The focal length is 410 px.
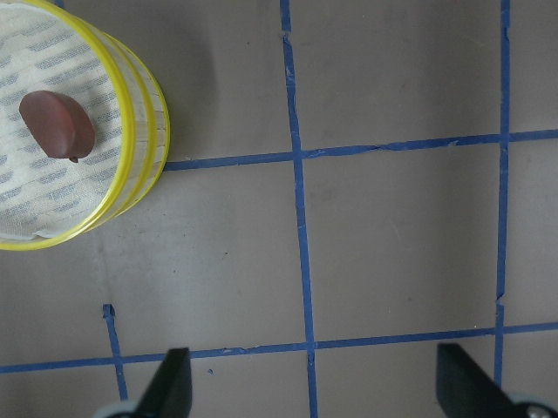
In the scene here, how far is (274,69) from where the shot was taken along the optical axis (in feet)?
1.469

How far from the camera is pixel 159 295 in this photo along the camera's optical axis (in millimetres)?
500

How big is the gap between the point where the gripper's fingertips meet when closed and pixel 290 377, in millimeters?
394

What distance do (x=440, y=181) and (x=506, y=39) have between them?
0.548 ft

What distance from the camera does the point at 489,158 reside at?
46.4cm

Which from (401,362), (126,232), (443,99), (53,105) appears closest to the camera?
(53,105)

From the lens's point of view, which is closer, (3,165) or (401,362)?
(3,165)

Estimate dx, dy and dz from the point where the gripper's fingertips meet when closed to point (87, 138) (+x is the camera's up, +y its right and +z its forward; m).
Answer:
(0.121, -0.187, 0.207)

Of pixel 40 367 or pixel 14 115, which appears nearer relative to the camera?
pixel 14 115

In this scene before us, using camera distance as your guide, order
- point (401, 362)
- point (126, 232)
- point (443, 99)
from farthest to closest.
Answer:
point (401, 362) → point (126, 232) → point (443, 99)

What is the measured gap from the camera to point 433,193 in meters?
0.471

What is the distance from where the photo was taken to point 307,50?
0.443 meters

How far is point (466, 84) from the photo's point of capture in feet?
1.467

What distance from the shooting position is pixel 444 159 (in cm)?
46.3

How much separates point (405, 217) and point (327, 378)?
0.753 feet

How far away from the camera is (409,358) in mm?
515

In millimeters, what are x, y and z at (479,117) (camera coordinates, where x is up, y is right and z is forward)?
(103, 223, 454)

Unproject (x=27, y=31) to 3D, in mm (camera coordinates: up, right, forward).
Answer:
(158, -226, 359)

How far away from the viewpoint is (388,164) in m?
0.464

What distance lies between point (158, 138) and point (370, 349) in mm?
360

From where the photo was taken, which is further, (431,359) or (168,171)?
(431,359)

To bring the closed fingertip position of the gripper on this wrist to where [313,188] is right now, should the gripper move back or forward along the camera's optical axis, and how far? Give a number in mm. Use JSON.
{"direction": "forward", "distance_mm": 312}

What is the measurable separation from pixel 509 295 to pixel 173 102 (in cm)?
46.4

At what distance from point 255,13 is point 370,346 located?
1.365ft

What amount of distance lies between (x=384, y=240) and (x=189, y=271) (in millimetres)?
237

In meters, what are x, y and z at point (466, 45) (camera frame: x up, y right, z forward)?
(0.178, 0.202, 0.440)

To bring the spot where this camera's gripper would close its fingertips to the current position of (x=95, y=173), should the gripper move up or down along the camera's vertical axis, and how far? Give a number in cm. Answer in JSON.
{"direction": "up", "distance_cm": 9.1}
